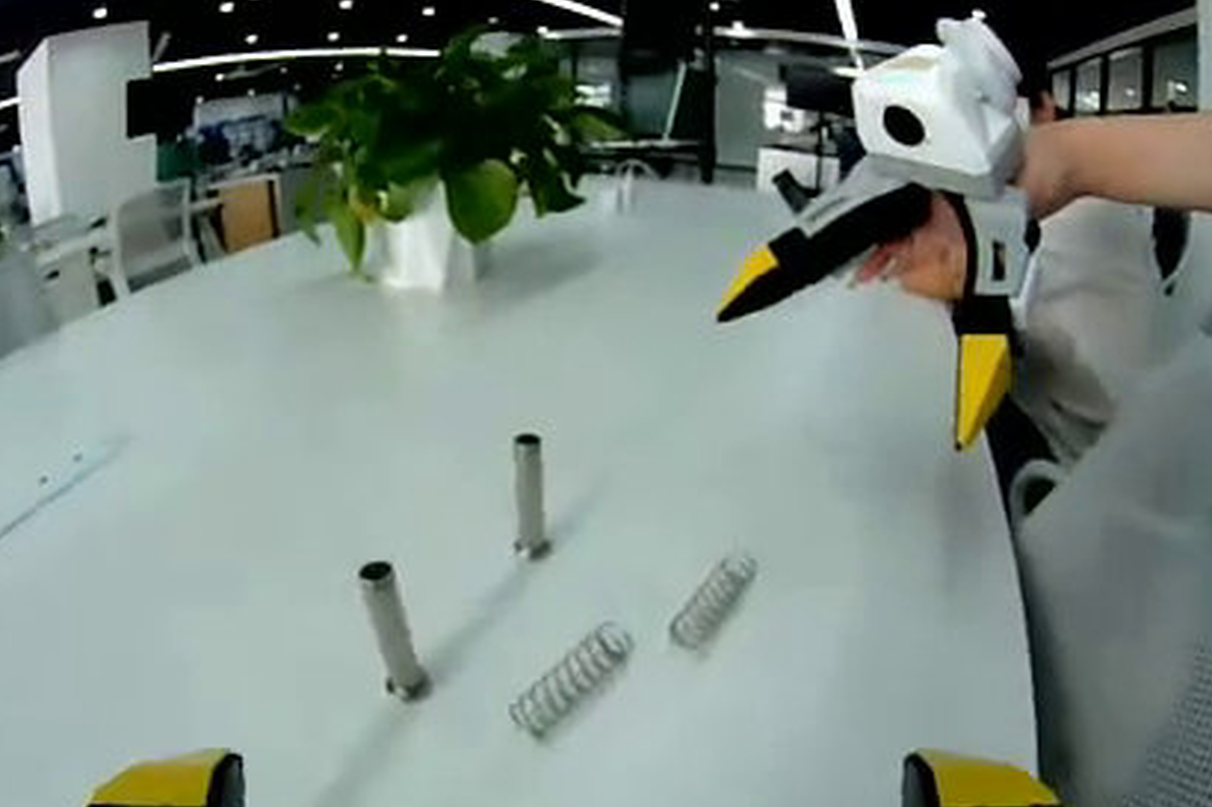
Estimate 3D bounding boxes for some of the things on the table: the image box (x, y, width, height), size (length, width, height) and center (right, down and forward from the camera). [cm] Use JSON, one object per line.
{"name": "metal cylindrical pin", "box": [358, 562, 71, 139], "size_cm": [1.4, 1.3, 5.7], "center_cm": [-7.1, 7.9, 19.3]}

